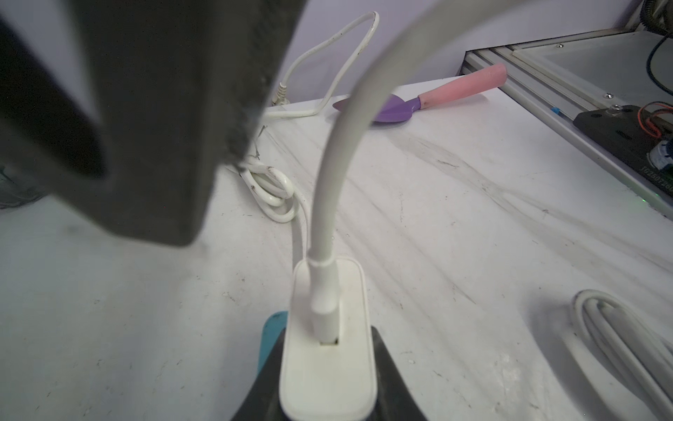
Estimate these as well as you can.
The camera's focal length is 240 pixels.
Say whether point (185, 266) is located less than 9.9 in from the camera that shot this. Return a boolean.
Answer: true
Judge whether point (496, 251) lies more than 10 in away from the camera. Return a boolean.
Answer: false
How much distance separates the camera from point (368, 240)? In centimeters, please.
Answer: The depth is 19.6 cm.
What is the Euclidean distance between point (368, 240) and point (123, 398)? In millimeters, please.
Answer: Approximately 185 mm.
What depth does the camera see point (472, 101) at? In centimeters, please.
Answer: 31.3 cm.
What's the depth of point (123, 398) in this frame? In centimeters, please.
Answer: Point (123, 398) sits about 14.3 cm away.
